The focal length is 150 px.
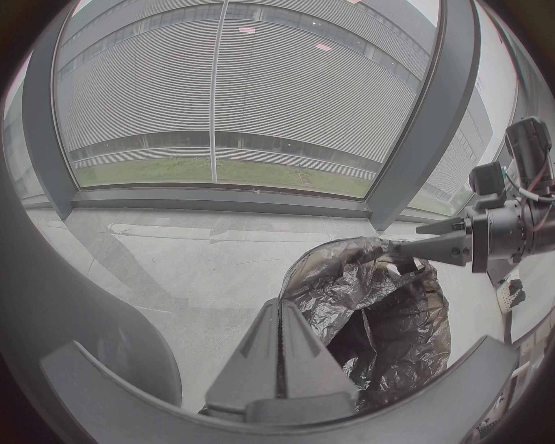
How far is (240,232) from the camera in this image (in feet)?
1.503

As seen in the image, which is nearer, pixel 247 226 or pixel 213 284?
pixel 213 284

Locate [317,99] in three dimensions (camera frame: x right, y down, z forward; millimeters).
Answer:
(117, -357, 348)

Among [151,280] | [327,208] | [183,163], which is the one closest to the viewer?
[151,280]

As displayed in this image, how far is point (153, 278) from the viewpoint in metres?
0.304

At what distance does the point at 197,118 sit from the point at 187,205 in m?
0.281

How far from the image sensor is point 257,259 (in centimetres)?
40.9

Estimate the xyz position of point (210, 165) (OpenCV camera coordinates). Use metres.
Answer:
(-0.224, -0.191, 0.461)

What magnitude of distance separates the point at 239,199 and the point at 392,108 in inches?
24.85

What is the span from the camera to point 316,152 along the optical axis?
0.478m

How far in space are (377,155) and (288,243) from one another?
0.498 meters

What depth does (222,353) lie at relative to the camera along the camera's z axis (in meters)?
0.238

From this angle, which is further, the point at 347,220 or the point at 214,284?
the point at 347,220

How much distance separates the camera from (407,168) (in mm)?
428

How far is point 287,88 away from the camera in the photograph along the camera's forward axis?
12.61 inches

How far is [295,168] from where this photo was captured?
516mm

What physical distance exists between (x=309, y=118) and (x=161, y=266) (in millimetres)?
595

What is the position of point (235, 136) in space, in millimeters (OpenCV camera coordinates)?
(-128, -261, 406)

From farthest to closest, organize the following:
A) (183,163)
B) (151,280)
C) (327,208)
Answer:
(327,208), (183,163), (151,280)

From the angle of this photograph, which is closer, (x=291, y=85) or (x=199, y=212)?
(x=291, y=85)

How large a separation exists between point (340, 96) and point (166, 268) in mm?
690

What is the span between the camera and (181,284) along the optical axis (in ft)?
1.035

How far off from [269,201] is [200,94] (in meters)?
0.392
